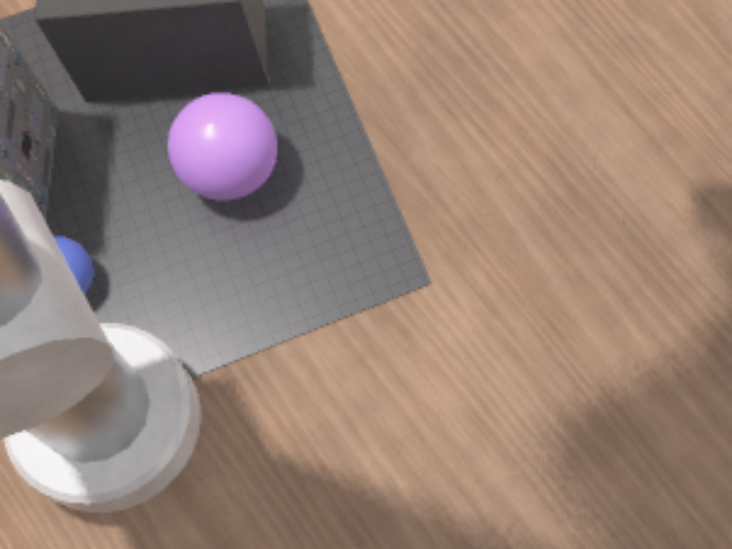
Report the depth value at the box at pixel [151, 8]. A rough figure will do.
76 cm
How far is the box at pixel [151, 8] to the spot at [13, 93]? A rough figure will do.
10 cm
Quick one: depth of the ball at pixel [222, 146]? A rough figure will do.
76 cm
